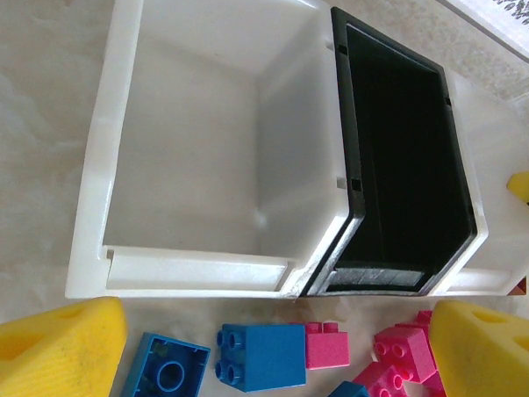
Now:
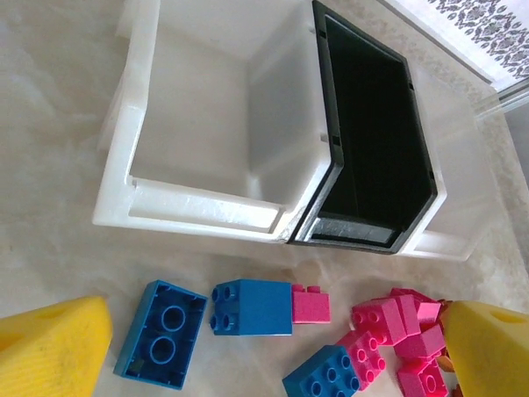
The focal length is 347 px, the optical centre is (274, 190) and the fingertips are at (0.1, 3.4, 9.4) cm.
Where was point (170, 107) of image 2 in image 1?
[164, 138]
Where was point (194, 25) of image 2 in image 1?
[192, 38]
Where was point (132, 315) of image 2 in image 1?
[128, 367]
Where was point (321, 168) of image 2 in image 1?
[337, 220]
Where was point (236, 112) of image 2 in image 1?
[243, 140]
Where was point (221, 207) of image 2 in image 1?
[217, 269]
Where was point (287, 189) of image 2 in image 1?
[298, 239]
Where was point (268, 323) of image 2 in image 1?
[277, 375]
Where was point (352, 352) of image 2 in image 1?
[374, 392]
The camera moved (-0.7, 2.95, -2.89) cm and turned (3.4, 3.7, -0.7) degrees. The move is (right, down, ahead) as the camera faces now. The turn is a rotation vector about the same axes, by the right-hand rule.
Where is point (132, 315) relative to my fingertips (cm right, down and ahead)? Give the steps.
Same point in image 1: (128, 367)
Lens distortion: small
With the camera's turn undone = (128, 367) rotated by (-3.4, -3.7, 0.7) degrees = (93, 398)
Parallax in y = 398 − 315 = 83 px
Pixels from centre = 398 − 190 = 208 px
Depth = (focal length × move down − pixels from centre × move ahead) ÷ parallax = (347 × 2.95 − 208 × (-2.89)) ÷ 83 = (1023.65 − (-601.12)) ÷ 83 = 1624.77 ÷ 83 = 19.6 cm
Right of the camera = (x − centre x) × depth ÷ focal length = (132 − 274) × 19.6 ÷ 347 = -8.0 cm
Down from the camera = (y − centre y) × depth ÷ focal length = (315 − 190) × 19.6 ÷ 347 = 7.1 cm
From the fingertips = (right, down, depth) − fingertips = (-8.0, 7.1, 19.6) − (0.1, 3.4, 9.4) = (-8.1, 3.7, 10.2) cm
Would the fingertips close on that exact spot? no
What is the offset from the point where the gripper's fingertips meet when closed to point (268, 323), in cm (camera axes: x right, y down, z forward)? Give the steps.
Same point in image 1: (277, 375)
Lens distortion: small
With the camera's turn undone = (277, 375) rotated by (-3.4, -3.7, 0.7) degrees = (252, 403)
Parallax in y = 403 − 323 = 80 px
Pixels from centre = 403 − 190 = 213 px
Depth = (focal length × move down − pixels from centre × move ahead) ÷ parallax = (347 × 2.95 − 213 × (-2.89)) ÷ 80 = (1023.65 − (-615.57)) ÷ 80 = 1639.22 ÷ 80 = 20.5 cm
Right of the camera = (x − centre x) × depth ÷ focal length = (268 − 274) × 20.5 ÷ 347 = -0.4 cm
Down from the camera = (y − centre y) × depth ÷ focal length = (323 − 190) × 20.5 ÷ 347 = 7.9 cm
From the fingertips = (right, down, depth) − fingertips = (-0.4, 7.9, 20.5) − (0.1, 3.4, 9.4) = (-0.5, 4.5, 11.1) cm
Would the fingertips close on that exact spot? no
